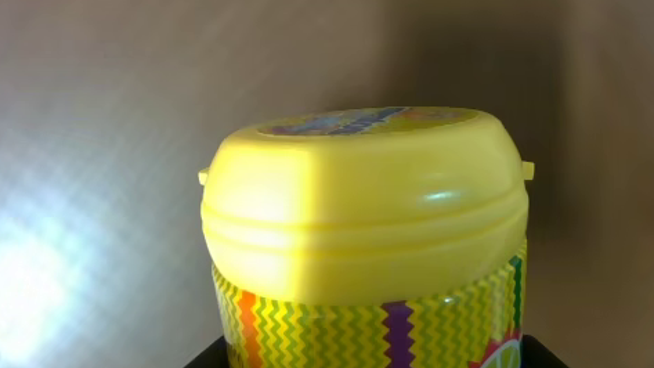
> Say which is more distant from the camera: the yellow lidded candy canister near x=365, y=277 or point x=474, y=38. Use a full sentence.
Comparing how far the yellow lidded candy canister near x=365, y=277 and point x=474, y=38 are from the camera, the farther is point x=474, y=38.
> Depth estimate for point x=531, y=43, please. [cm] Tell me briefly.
Point x=531, y=43 is at a depth of 16.5 cm.
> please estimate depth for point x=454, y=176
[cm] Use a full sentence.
Seen from the camera, point x=454, y=176 lies at a depth of 6.2 cm.
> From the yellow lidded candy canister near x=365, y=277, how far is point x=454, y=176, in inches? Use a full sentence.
In the real scene, the yellow lidded candy canister near x=365, y=277 and point x=454, y=176 are separated by 0.7 in, point to point.
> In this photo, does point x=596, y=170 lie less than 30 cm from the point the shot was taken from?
Yes.
